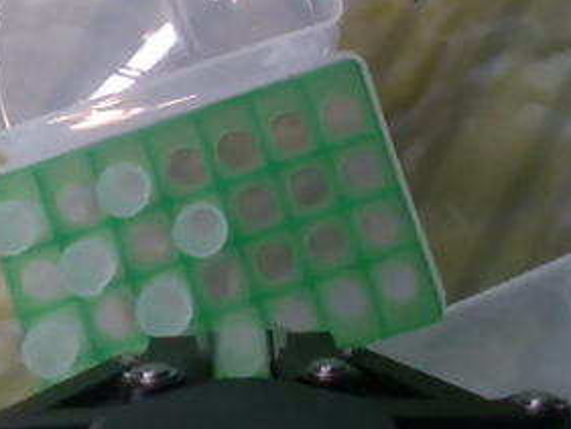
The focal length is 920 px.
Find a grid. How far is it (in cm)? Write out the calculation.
Position in the image: (303, 261)
Opposite edges: (17, 314), (402, 185)
Size in the image = sqrt((402 - 17)^2 + (314 - 185)^2) = 406 px
Physical size: about 11.8 cm
Distance from the camera = focal length * physical size / size in the image = 920 * 11.8 / 406 = 26.7 cm
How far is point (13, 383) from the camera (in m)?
0.403
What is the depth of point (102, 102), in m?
0.397
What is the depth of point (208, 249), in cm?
26.6
